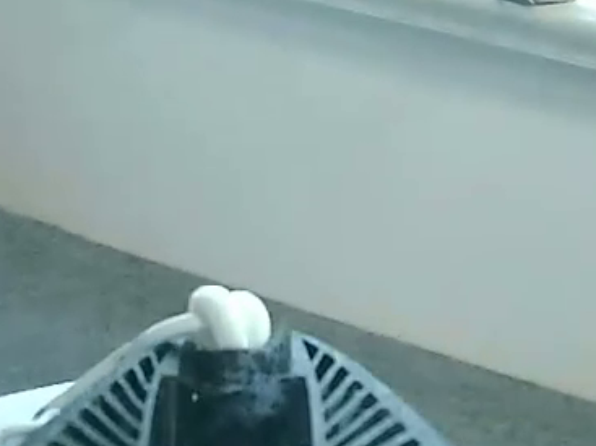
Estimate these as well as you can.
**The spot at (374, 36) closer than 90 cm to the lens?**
yes

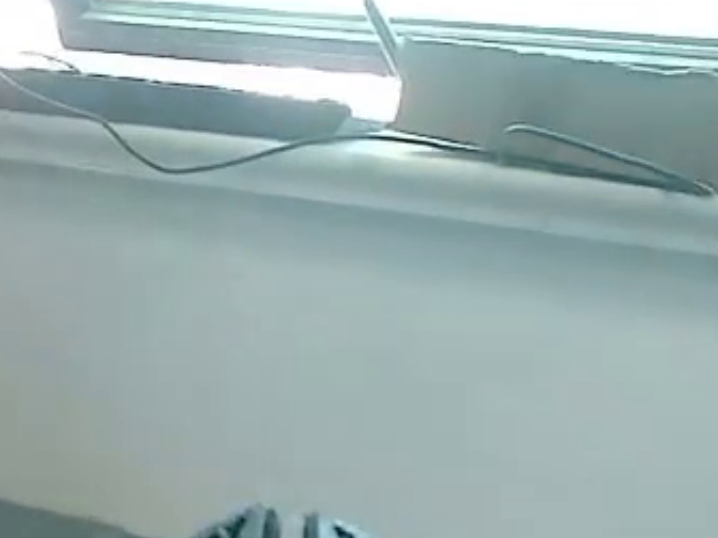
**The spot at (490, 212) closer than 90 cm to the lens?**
yes

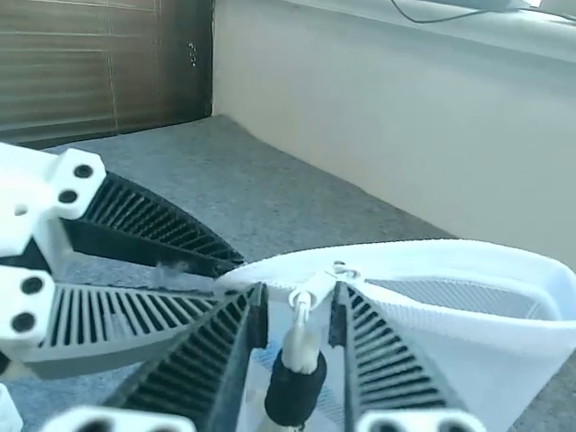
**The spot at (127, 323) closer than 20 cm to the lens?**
yes

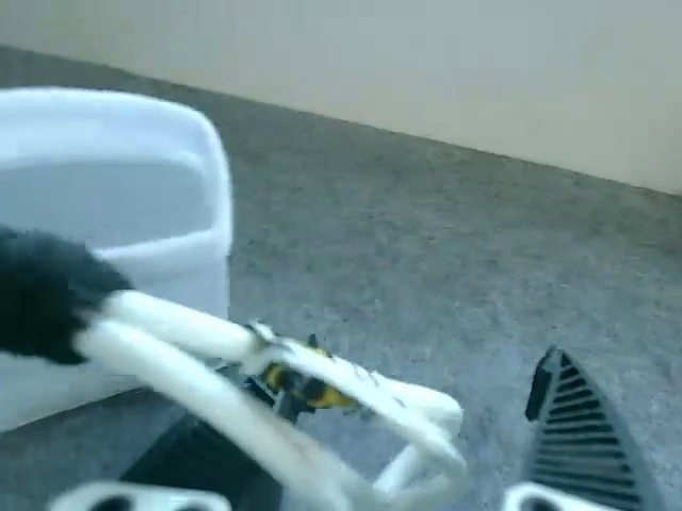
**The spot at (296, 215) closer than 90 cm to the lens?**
yes

